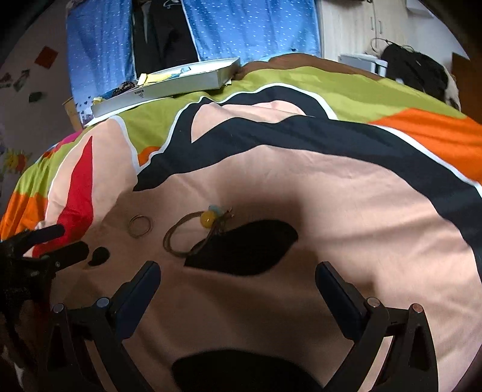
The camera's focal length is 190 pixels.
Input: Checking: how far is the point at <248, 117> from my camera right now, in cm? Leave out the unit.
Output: 22.0
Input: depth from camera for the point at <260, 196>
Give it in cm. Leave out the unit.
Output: 18.0
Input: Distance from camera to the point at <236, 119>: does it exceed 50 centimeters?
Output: No.
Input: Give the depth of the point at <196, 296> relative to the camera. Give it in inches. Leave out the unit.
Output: 4.7
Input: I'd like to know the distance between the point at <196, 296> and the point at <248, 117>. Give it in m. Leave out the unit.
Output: 0.212
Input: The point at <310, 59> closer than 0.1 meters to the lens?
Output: No.
